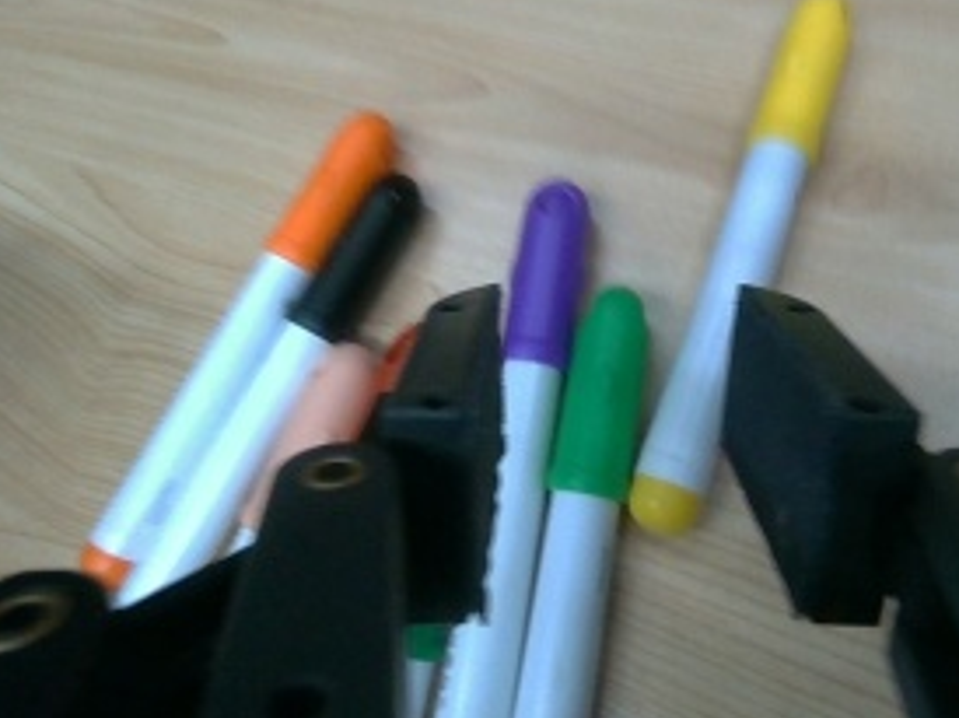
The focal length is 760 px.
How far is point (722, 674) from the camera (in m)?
0.152
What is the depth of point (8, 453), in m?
0.211
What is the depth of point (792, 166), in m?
0.172
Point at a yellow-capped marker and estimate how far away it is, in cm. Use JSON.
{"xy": [673, 471], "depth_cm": 15.4}
